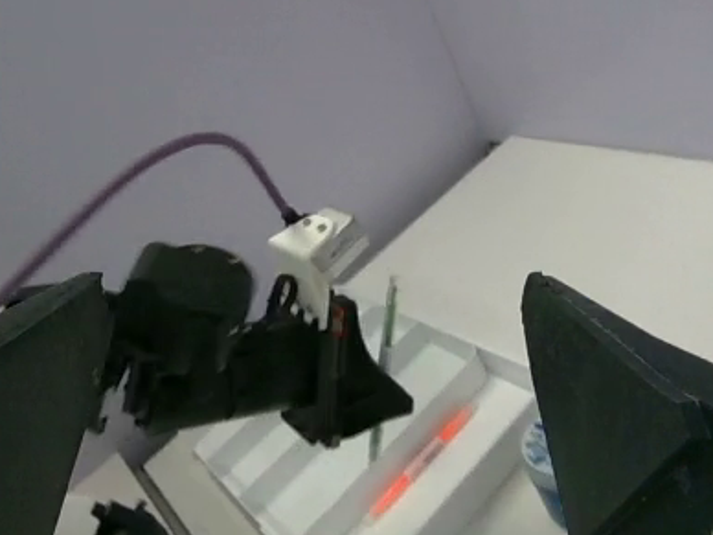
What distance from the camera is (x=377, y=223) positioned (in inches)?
41.35

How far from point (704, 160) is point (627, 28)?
0.184m

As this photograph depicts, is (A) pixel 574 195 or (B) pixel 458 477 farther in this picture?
(A) pixel 574 195

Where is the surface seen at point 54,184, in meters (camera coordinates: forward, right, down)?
(0.776, -0.331, -0.091)

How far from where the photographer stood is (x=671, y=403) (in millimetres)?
84

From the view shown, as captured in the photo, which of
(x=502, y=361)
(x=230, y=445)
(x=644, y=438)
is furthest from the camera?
(x=230, y=445)

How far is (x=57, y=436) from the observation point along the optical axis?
0.125 m

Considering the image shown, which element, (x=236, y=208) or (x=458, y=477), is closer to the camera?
(x=458, y=477)

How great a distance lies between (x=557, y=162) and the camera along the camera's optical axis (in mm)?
979

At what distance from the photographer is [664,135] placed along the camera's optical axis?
870 millimetres

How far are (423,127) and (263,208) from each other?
0.285m

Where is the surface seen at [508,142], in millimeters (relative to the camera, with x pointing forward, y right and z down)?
(1077, 228, -189)

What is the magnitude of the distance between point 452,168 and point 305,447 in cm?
53.3

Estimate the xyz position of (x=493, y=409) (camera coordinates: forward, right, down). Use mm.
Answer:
(705, 130, 133)

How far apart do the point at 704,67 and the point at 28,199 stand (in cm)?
74.3

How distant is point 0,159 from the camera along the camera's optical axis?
73.7 cm

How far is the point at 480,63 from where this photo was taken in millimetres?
1031

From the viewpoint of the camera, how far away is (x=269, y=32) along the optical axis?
0.880 m

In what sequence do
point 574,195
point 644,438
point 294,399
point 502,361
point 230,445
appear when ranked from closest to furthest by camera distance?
point 644,438 < point 294,399 < point 502,361 < point 230,445 < point 574,195

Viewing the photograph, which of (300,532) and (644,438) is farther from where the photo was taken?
(300,532)

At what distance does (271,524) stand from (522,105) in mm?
656

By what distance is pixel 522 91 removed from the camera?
1004 millimetres

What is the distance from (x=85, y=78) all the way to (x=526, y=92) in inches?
23.18
